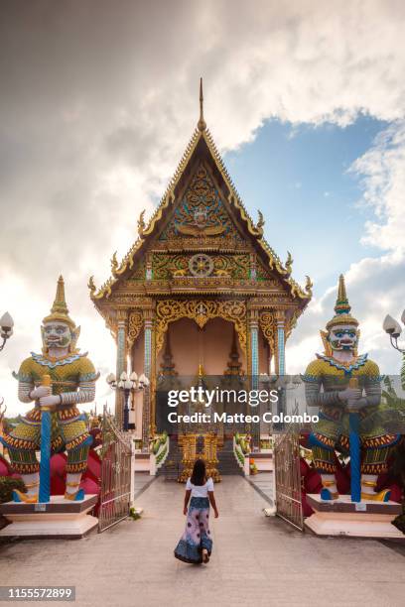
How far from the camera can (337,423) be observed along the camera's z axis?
594 centimetres

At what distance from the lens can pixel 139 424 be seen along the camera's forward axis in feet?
52.8

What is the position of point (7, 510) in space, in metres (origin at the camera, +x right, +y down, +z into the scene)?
(-2.29, 2.43, 5.67)

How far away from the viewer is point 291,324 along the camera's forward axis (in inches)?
633

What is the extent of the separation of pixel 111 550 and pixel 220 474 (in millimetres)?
8610

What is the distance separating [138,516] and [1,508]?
203 cm

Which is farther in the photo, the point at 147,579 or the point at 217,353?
the point at 217,353

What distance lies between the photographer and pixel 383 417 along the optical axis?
593 centimetres

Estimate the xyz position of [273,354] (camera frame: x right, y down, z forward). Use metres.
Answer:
(2.25, 1.62, 15.32)

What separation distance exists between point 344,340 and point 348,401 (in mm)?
844

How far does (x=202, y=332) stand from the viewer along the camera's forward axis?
1812 centimetres

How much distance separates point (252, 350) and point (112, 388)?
14.3 feet

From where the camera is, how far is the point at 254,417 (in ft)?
47.9

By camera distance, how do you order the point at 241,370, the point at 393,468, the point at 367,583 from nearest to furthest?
the point at 367,583, the point at 393,468, the point at 241,370

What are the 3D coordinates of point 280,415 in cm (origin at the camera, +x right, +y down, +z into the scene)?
(233, 334, 1445)

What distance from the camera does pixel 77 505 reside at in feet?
18.6

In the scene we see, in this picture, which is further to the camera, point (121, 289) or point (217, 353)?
point (217, 353)

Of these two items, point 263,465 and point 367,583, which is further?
point 263,465

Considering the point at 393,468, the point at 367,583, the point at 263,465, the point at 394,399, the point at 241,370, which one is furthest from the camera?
the point at 241,370

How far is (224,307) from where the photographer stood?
15.2 metres

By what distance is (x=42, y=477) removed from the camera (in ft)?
19.1

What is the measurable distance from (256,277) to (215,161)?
4115mm

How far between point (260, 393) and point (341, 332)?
29.6 ft
